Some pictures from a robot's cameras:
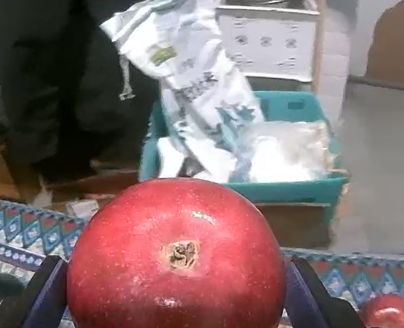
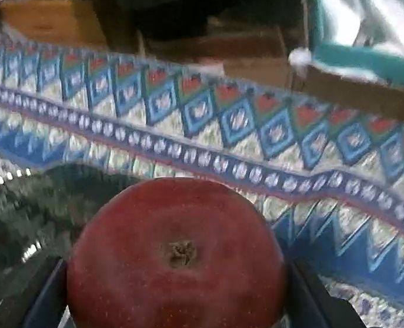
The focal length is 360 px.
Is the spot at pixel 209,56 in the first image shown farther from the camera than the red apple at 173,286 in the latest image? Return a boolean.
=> True
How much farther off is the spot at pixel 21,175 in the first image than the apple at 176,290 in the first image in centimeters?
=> 87.9
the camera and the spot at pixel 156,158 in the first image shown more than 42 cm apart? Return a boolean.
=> True
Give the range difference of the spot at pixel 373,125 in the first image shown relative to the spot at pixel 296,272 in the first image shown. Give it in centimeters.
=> 123.1
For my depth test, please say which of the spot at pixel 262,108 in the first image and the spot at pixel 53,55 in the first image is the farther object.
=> spot at pixel 262,108 in the first image
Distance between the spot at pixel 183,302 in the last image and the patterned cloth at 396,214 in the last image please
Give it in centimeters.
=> 20.8
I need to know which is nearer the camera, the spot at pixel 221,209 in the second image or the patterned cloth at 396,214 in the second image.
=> spot at pixel 221,209 in the second image
